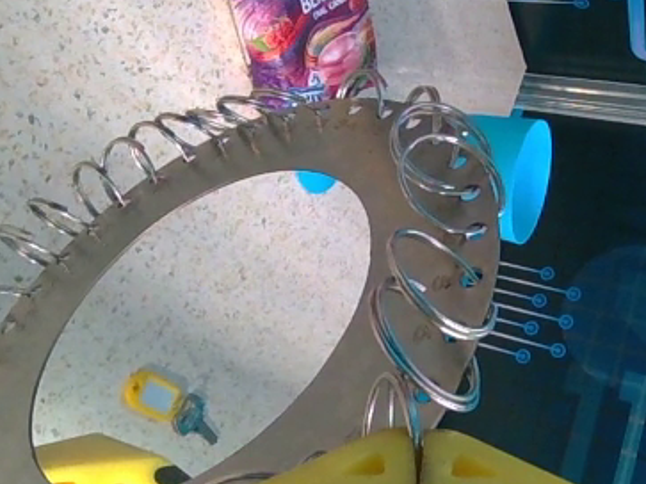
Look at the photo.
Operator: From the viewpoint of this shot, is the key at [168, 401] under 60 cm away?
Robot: yes
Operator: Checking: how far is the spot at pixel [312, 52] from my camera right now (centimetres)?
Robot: 44 cm
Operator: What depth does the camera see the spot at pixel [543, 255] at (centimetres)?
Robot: 87 cm
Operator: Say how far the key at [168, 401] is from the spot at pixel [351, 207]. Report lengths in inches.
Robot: 9 in
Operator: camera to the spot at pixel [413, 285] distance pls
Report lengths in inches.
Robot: 5 in
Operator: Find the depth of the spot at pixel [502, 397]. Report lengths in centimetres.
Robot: 82 cm
